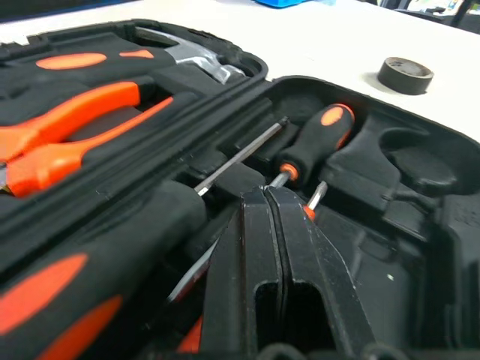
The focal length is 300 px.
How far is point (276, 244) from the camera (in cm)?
6.5
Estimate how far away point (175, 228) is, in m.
0.10
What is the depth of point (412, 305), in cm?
11.8
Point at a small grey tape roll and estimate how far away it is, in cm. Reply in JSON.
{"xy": [405, 73], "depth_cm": 28.2}
